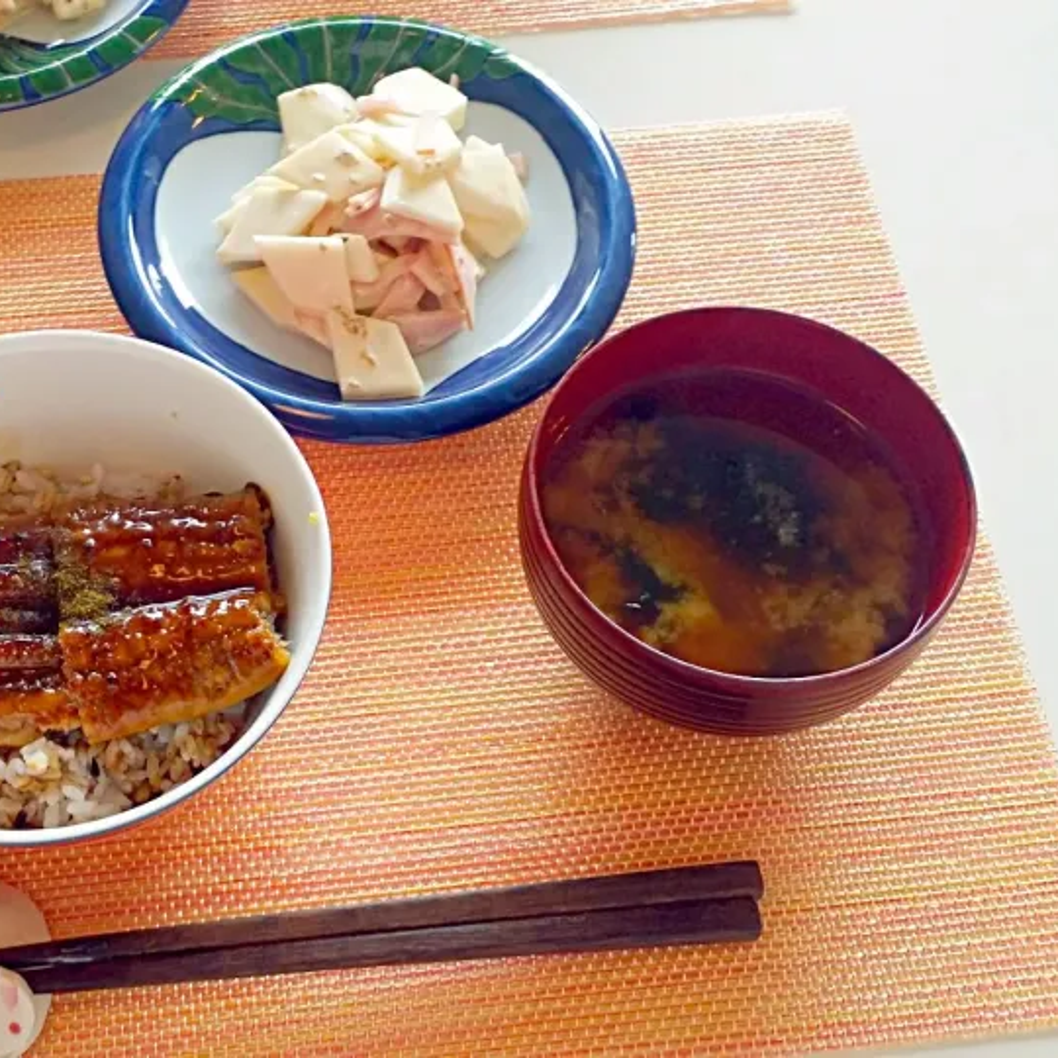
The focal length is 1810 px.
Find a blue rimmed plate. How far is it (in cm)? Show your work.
Location: (247, 140)
Endpoints: (102, 191), (631, 265)
Size in the image = sqrt((631 - 102)**2 + (265 - 191)**2) = 534 px
True size ~ 14.9 cm
Depth = focal length * true size / size in the image = 1810 * 14.9 / 534 = 50.5 cm
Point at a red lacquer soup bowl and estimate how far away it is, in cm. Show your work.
Location: (825, 398)
Endpoints: (618, 696), (865, 347)
Size in the image = sqrt((865 - 618)**2 + (696 - 347)**2) = 428 px
True size ~ 9.9 cm
Depth = focal length * true size / size in the image = 1810 * 9.9 / 428 = 41.9 cm
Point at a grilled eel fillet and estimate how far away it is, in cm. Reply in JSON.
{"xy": [48, 577], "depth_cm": 43.3}
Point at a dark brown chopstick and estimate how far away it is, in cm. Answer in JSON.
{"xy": [404, 945], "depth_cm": 41.3}
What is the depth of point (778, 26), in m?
0.584
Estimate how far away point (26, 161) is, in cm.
54.9
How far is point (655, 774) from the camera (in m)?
0.448
